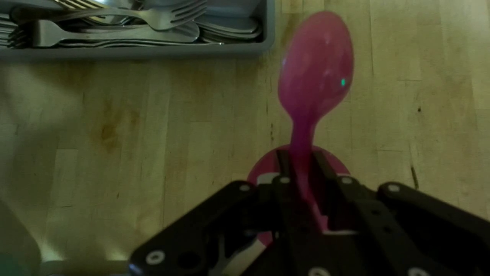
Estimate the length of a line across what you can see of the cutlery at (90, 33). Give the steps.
True size ≈ 17.3 cm
Opposite edges: (12, 33), (188, 33)
Size in the image = 188 - 12 = 176 px
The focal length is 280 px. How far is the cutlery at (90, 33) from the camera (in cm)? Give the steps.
Depth = focal length * true size / size in the image = 280 * 17.3 / 176 = 27.5 cm
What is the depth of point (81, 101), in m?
0.304
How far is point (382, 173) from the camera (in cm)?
26.6
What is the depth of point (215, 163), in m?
0.281
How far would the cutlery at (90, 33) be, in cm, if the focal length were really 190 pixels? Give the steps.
Depth = focal length * true size / size in the image = 190 * 17.3 / 176 = 18.7 cm
